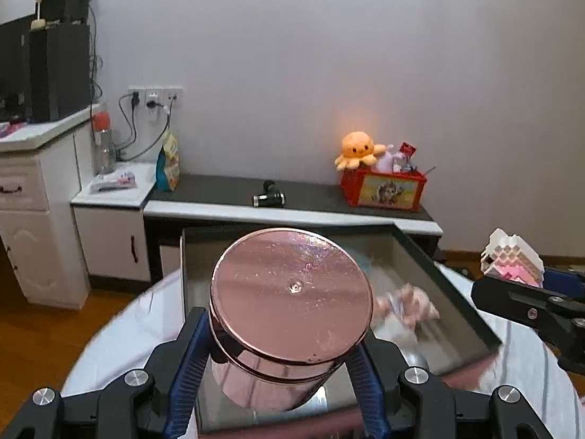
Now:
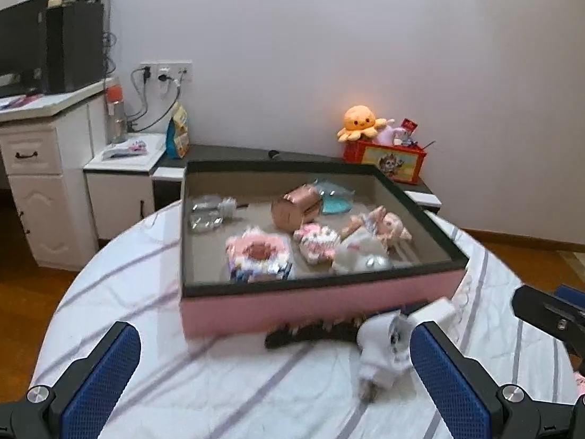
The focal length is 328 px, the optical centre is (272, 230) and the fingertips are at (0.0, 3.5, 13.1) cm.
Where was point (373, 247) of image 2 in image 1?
[406, 342]
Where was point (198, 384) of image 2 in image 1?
out of view
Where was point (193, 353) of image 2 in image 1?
out of view
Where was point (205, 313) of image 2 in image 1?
out of view
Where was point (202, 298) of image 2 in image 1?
[220, 433]
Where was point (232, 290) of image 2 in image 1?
[253, 426]
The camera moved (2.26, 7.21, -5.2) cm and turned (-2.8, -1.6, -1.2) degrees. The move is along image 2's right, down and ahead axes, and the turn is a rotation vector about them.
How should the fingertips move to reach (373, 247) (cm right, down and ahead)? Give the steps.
Match in image 1: (406, 342)
Lens distortion: too large to triangulate
Depth ≈ 31.1 cm
Right of the camera ≈ 10.0 cm
Down from the camera ≈ 1.7 cm
Offset = (right, down, depth) − fingertips = (10.0, 1.7, 31.1) − (0.0, 3.5, 13.1) = (10.0, -1.8, 18.0) cm
Would closing now pinch that exact spot? no
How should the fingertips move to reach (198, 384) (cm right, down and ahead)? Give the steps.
Match in image 1: out of view, so can't triangulate
Depth ≈ 22.0 cm
Right of the camera ≈ -5.5 cm
Down from the camera ≈ 11.5 cm
Offset = (right, down, depth) − fingertips = (-5.5, 11.5, 22.0) − (0.0, 3.5, 13.1) = (-5.5, 8.0, 8.9) cm
Would closing now pinch that exact spot? no
